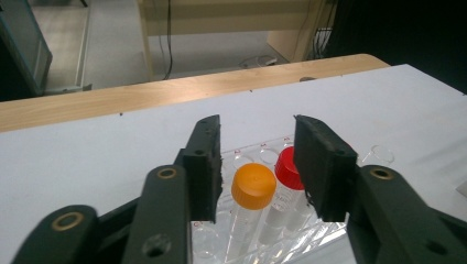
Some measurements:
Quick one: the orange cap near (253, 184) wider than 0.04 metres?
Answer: No.
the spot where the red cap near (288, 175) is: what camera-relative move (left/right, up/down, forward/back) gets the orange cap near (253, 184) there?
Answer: Right: 0.014 metres, then up: 0.003 metres, then forward: 0.003 metres.
